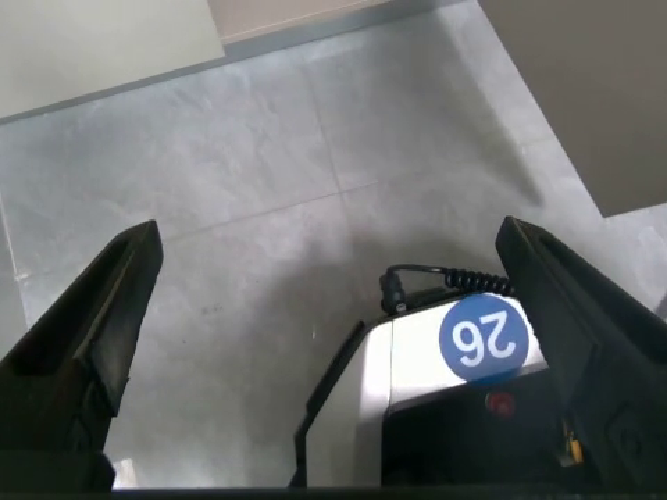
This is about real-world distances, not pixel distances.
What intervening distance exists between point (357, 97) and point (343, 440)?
21.36 inches

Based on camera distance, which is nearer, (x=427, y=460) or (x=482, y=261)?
(x=427, y=460)

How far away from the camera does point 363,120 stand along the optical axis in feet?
2.520

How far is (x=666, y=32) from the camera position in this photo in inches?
18.99

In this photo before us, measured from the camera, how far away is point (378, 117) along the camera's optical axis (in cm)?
77.0

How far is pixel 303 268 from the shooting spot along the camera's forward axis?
742 millimetres

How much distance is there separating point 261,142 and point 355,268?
260 mm

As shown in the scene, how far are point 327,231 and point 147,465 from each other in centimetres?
48.3

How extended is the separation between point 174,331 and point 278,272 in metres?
0.196

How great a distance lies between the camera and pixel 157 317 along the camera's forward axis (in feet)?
2.352

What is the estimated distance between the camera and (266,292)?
2.421 feet

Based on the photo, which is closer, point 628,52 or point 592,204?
point 628,52

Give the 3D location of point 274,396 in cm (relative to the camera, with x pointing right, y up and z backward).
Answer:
(-9.8, -24.1, -73.5)

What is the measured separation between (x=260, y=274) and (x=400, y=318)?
0.312m

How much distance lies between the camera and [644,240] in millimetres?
785

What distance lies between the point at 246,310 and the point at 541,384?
0.437 metres

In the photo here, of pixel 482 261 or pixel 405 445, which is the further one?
pixel 482 261

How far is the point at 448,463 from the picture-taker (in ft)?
1.584

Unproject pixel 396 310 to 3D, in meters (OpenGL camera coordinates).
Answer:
(0.070, -0.068, -0.518)

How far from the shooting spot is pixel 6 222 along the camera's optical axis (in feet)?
2.225

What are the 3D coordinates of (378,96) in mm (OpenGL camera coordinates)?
(74, 258, -772)
